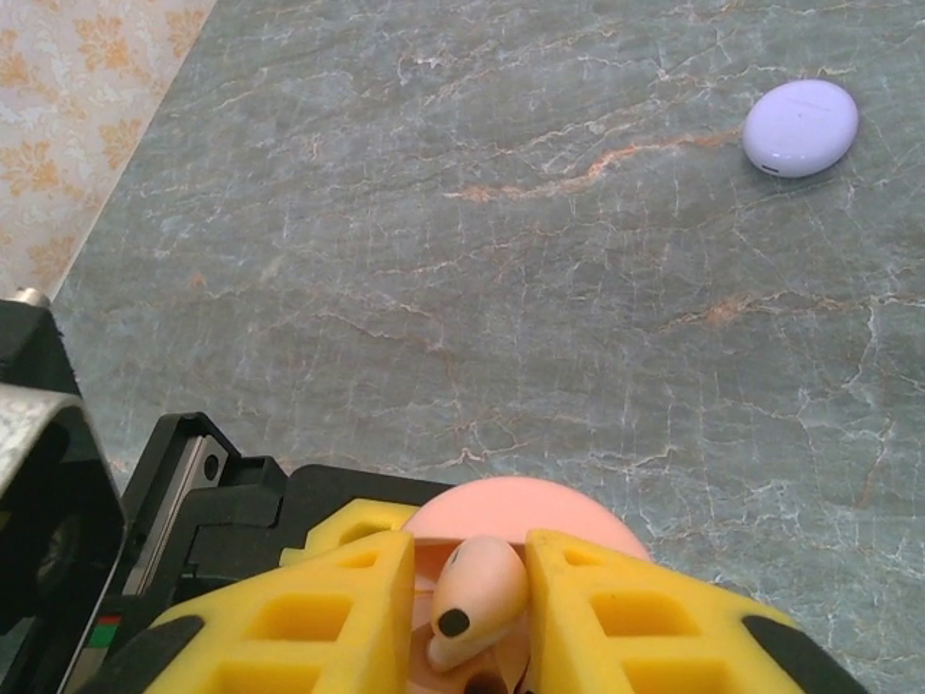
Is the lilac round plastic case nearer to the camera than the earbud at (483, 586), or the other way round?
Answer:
The earbud
